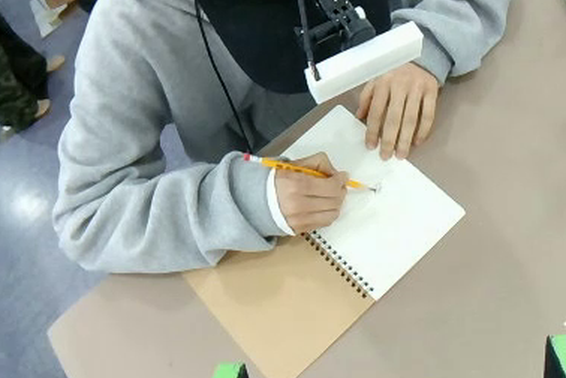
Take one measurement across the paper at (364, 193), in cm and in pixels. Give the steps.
Real size: about 12.5 cm
Edges: (321, 236), (400, 160)
Size in pixels = sqrt((400 - 321)^2 + (236 - 160)^2) = 110 px
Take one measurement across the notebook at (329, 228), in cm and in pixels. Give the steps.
Real size: about 27.1 cm
Edges: (228, 331), (397, 161)
Size in pixels = sqrt((397 - 228)^2 + (331 - 161)^2) = 240 px
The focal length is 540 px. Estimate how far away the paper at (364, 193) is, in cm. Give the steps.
Distance = focal length * real size / size in pixels = 540 * 12.5 / 110 = 61.4 cm
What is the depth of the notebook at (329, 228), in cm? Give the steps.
Distance = focal length * real size / size in pixels = 540 * 27.1 / 240 = 61.0 cm
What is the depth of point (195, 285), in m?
0.601
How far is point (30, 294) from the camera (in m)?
1.585
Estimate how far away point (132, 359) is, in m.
0.578
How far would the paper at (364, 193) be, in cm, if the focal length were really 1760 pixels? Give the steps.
Distance = focal length * real size / size in pixels = 1760 * 12.5 / 110 = 200.0 cm
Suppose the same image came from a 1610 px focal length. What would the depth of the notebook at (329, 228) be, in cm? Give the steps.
Distance = focal length * real size / size in pixels = 1610 * 27.1 / 240 = 181.8 cm
